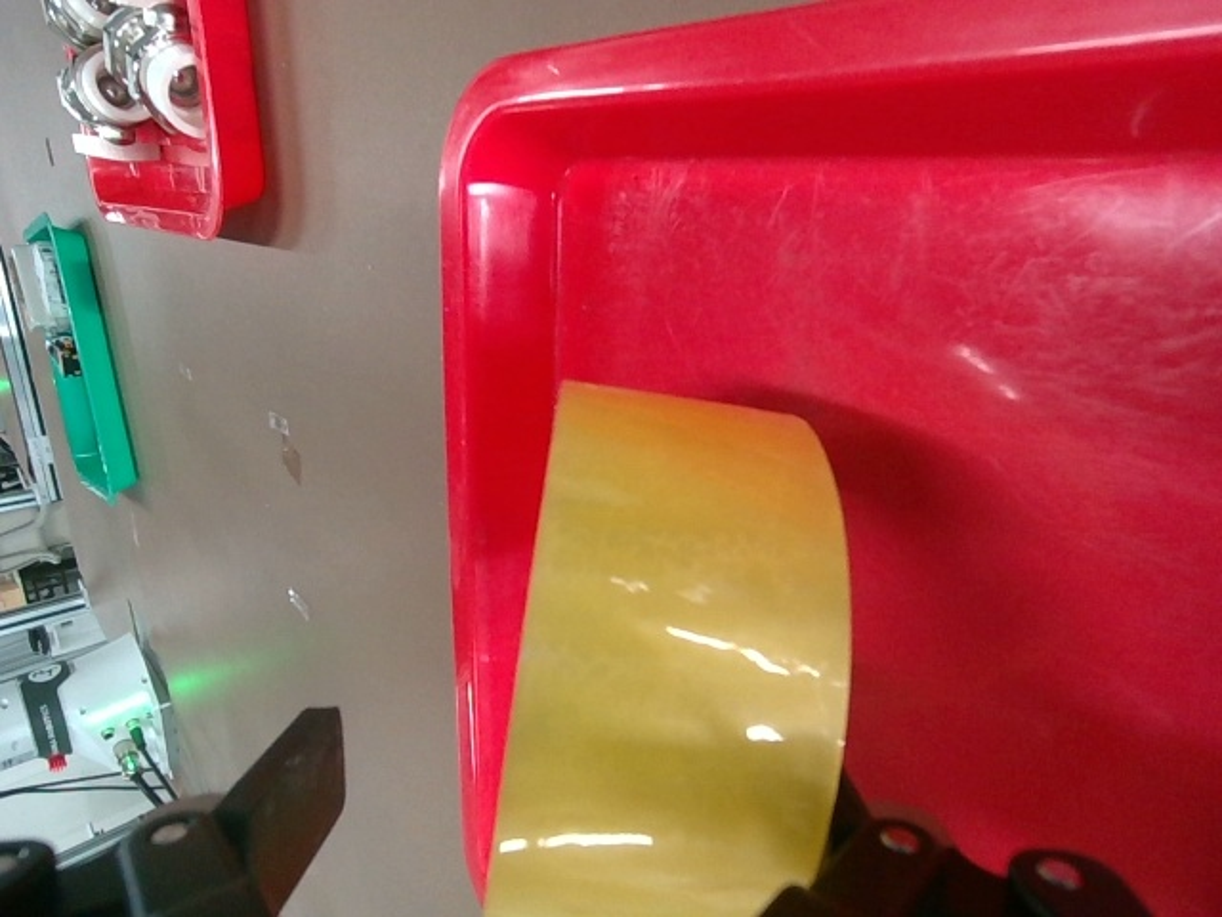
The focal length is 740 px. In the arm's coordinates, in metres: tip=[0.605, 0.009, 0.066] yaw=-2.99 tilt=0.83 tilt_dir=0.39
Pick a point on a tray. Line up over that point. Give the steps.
Tray: pixel (953, 383)
Where the gripper would land: (753, 622)
Offset right in the image ~ 0.048 m
Offset up in the image ~ 0.075 m
Image right, in the arm's axes = (cos(yaw), sin(yaw)) = (cos(-2.99), sin(-2.99)) = (-0.989, -0.151)
Image up, in the arm's axes = (-sin(yaw), cos(yaw)) = (0.151, -0.989)
Move = offset right * image right + offset up * image up = 0.048 * (-0.989, -0.151) + 0.075 * (0.151, -0.989) = (-0.036, -0.081) m
New position = tip + move = (0.605, 0.009) + (-0.036, -0.081) = (0.569, -0.072) m
Distance to move = sqrt((-0.036)**2 + (-0.081)**2) = 0.089 m
Already lined up (within 0.02 m)? 0.089 >= 0.02, so no
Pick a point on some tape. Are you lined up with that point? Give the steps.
Tape: pixel (667, 652)
Where the gripper would land: (753, 622)
Offset right in the image ~ 0.043 m (measured parallel to the ground, though from here the point appears left of the landing spot)
Offset up in the image ~ 0.044 m (measured parallel to the ground, though from here the point appears below the landing spot)
Image right, in the arm's axes = (cos(yaw), sin(yaw)) = (cos(-2.99), sin(-2.99)) = (-0.989, -0.151)
Image up, in the arm's axes = (-sin(yaw), cos(yaw)) = (0.151, -0.989)
Move = offset right * image right + offset up * image up = 0.043 * (-0.989, -0.151) + 0.044 * (0.151, -0.989) = (-0.036, -0.050) m
New position = tip + move = (0.605, 0.009) + (-0.036, -0.050) = (0.569, -0.041) m
Distance to move = sqrt((-0.036)**2 + (-0.050)**2) = 0.062 m
Lined up (within 0.02 m)? 0.062 >= 0.02, so no
